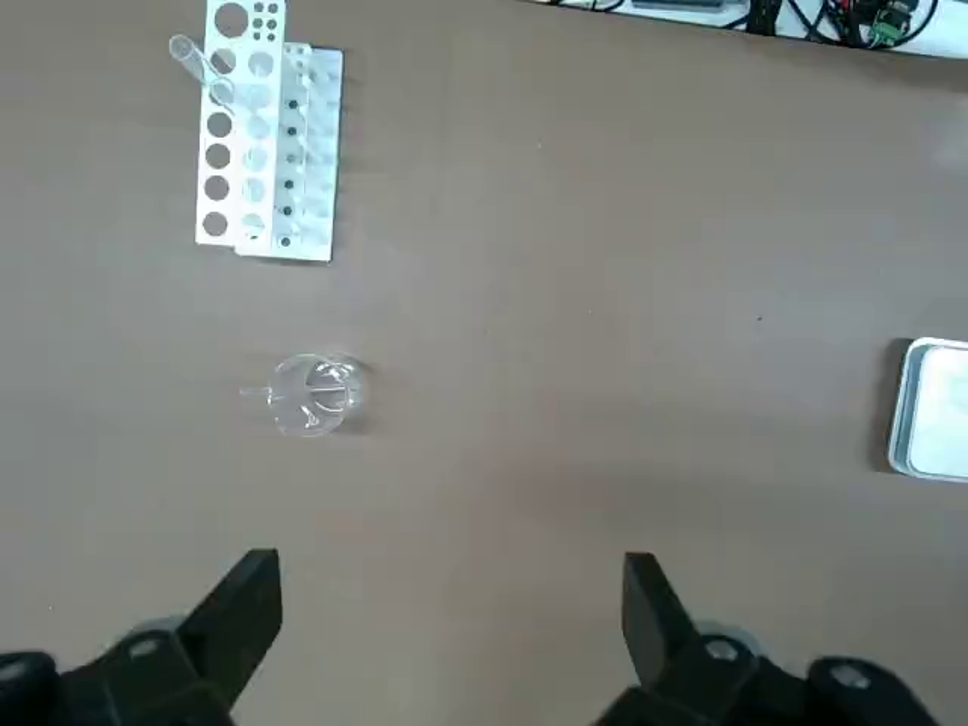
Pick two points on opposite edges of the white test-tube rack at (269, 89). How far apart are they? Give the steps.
Real size ~ 14.1 cm
Opposite edges: (200, 130), (338, 130)
Size in pixels = 338 - 200 = 138 px
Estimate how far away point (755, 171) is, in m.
0.626
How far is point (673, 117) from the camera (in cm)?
62.1
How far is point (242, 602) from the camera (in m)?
0.119
